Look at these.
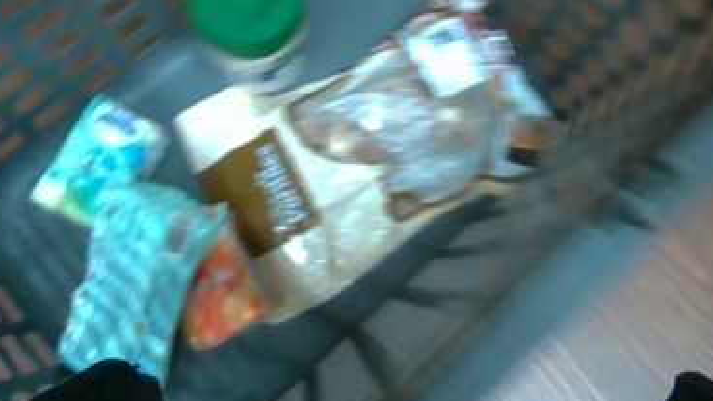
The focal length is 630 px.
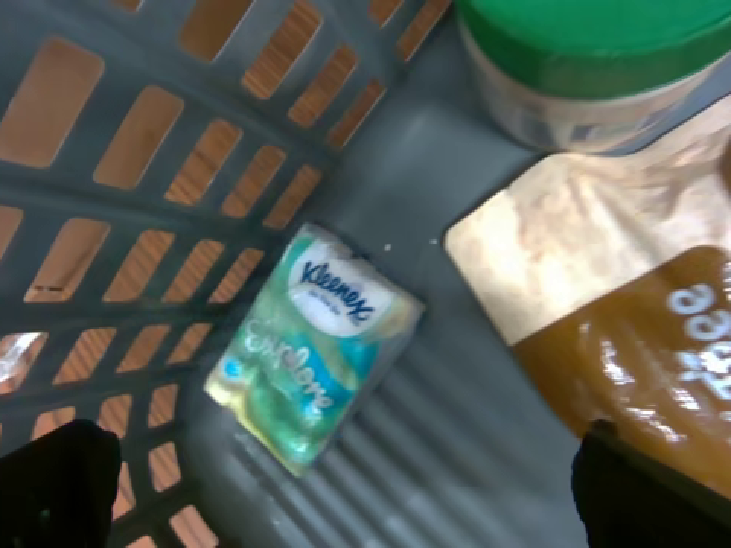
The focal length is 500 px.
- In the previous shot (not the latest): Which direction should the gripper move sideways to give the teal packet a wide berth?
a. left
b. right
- b
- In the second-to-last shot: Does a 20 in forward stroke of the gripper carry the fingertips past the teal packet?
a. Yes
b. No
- a
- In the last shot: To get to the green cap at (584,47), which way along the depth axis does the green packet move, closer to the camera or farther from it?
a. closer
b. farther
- a
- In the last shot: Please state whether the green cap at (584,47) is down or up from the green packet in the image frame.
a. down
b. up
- b
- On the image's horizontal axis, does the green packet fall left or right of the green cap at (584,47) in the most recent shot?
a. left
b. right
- a
